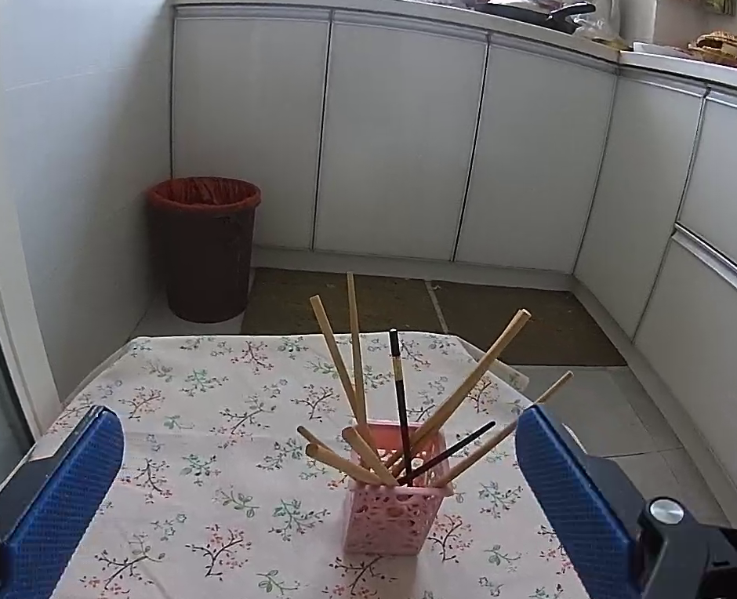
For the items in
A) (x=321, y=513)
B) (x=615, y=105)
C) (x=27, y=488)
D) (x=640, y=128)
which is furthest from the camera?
(x=615, y=105)

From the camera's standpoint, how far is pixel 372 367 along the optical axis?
1.964 feet

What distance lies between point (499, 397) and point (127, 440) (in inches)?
17.01

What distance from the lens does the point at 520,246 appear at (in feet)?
4.48

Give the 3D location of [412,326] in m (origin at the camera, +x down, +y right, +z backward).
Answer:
(0.068, 0.109, -1.206)

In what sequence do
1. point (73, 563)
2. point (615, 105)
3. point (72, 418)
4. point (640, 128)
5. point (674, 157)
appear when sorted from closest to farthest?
point (73, 563)
point (72, 418)
point (674, 157)
point (640, 128)
point (615, 105)

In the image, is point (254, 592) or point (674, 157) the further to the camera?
point (674, 157)

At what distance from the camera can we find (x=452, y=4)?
53.90 inches

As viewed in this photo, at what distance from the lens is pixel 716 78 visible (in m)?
0.72

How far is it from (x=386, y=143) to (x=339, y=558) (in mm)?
1027

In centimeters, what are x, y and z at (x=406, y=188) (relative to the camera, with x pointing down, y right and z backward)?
(-29.2, 10.3, -125.5)

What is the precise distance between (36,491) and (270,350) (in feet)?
1.76

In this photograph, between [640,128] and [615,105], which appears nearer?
[640,128]

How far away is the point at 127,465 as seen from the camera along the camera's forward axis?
0.42 m

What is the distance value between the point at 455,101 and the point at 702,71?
62.8 cm

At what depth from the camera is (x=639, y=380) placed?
3.588ft

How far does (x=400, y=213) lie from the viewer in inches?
50.91

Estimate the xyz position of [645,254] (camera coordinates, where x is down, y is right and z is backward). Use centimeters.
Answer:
(-10.2, 68.5, -104.6)

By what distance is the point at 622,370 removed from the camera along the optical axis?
1.13 meters

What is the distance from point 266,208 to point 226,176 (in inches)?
5.46

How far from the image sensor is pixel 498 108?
1156mm

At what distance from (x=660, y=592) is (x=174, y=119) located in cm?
129.4

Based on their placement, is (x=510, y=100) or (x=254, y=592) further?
(x=510, y=100)
